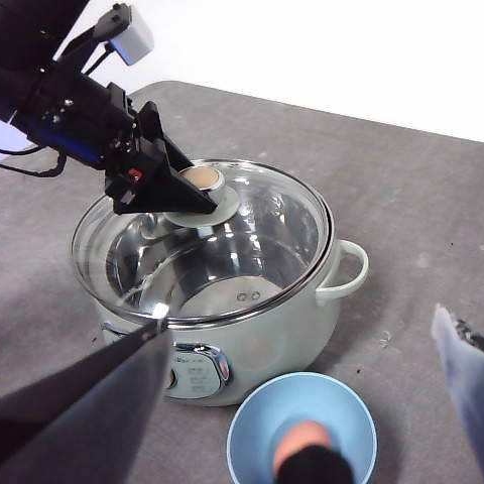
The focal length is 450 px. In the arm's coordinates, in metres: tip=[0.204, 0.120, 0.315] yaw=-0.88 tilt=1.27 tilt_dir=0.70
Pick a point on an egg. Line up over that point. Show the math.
Egg: at (296, 438)
Where the gripper would land: below the image
Offset right in the image ≈ -0.008 m
Offset up in the image ≈ 0.109 m
Image right, in the arm's axes = (cos(yaw), sin(yaw)) = (cos(-0.88), sin(-0.88)) = (0.637, -0.771)
Image up, in the arm's axes = (-sin(yaw), cos(yaw)) = (0.771, 0.637)
Move = offset right · image right + offset up · image up = -0.008 · (0.637, -0.771) + 0.109 · (0.771, 0.637) = (0.079, 0.076) m
New position = tip + move = (0.204, 0.120) + (0.079, 0.076) = (0.283, 0.196) m
Length of the move = √(0.079² + 0.076²) = 0.110 m
Already lined up (within 0.02 m)? 0.110 ≥ 0.02, so no
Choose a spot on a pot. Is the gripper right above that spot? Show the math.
Pot: at (278, 332)
Where the gripper would land: below the image
Offset right in the image ≈ -0.024 m
Offset up in the image ≈ 0.165 m
Image right, in the arm's axes = (cos(yaw), sin(yaw)) = (cos(-0.88), sin(-0.88)) = (0.637, -0.771)
Image up, in the arm's axes = (-sin(yaw), cos(yaw)) = (0.771, 0.637)
Move = offset right · image right + offset up · image up = -0.024 · (0.637, -0.771) + 0.165 · (0.771, 0.637) = (0.112, 0.124) m
New position = tip + move = (0.204, 0.120) + (0.112, 0.124) = (0.316, 0.244) m
Length of the move = √(0.112² + 0.124²) = 0.167 m
Lined up (within 0.02 m)? 0.167 ≥ 0.02, so no
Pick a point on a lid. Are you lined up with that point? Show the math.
Lid: at (268, 226)
Where the gripper would land: below the image
Offset right in the image ≈ -0.044 m
Offset up in the image ≈ 0.322 m
Image right, in the arm's axes = (cos(yaw), sin(yaw)) = (cos(-0.88), sin(-0.88)) = (0.637, -0.771)
Image up, in the arm's axes = (-sin(yaw), cos(yaw)) = (0.771, 0.637)
Move = offset right · image right + offset up · image up = -0.044 · (0.637, -0.771) + 0.322 · (0.771, 0.637) = (0.220, 0.239) m
New position = tip + move = (0.204, 0.120) + (0.220, 0.239) = (0.424, 0.359) m
Length of the move = √(0.220² + 0.239²) = 0.325 m
Lined up (within 0.02 m)? 0.325 ≥ 0.02, so no
